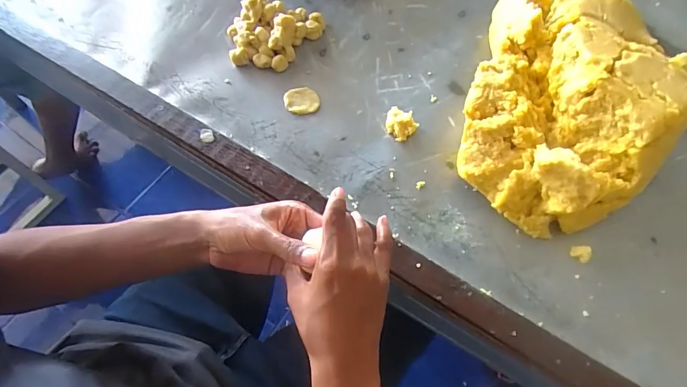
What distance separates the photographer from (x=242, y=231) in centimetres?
35.5

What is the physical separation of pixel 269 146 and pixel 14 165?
101.7cm

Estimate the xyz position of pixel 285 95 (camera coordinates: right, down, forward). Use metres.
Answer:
(-0.079, -0.133, 0.548)

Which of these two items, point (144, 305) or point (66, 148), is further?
point (66, 148)

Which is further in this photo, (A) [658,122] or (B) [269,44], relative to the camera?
(B) [269,44]

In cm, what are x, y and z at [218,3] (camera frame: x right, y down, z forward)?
(-19.9, -30.3, 64.5)

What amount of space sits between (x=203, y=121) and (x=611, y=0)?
1.815 ft

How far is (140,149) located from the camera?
129.2 centimetres

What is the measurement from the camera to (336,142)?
1.709ft

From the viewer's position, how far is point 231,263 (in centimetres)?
39.1

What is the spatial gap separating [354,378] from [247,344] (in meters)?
0.223

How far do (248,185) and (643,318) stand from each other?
464 millimetres

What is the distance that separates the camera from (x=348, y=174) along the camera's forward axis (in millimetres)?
501

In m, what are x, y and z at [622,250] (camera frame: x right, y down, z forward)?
(0.320, 0.066, 0.467)

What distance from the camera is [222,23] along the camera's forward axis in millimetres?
615

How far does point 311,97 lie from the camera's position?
0.552 m

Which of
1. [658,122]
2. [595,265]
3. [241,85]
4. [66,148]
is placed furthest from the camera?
[66,148]

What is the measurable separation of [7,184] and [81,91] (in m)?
0.828

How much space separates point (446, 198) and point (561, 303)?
0.167m

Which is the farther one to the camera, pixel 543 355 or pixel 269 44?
pixel 269 44

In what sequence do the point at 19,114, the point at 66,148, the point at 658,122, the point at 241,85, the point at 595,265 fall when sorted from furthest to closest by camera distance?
the point at 19,114 > the point at 66,148 > the point at 241,85 > the point at 595,265 > the point at 658,122

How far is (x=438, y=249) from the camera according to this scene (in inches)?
18.30

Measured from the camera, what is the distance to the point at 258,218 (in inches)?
14.37
